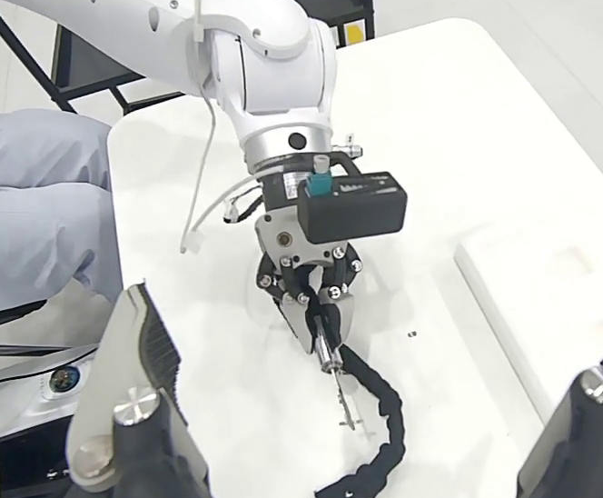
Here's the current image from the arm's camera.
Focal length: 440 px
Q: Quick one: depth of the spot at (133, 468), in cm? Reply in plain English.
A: The spot at (133, 468) sits 7.5 cm from the camera.
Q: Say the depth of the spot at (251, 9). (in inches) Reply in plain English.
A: Seen from the camera, the spot at (251, 9) lies at a depth of 13.1 in.
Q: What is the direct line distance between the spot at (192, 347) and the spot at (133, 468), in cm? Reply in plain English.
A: The actual distance between the spot at (192, 347) and the spot at (133, 468) is close to 44.0 cm.
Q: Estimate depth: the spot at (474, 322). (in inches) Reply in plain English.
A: From where the picture was taken, the spot at (474, 322) is about 17.6 in away.
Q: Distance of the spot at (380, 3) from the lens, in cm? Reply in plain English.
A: In this image, the depth of the spot at (380, 3) is roughly 185.2 cm.
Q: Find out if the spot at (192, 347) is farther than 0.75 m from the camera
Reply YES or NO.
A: NO
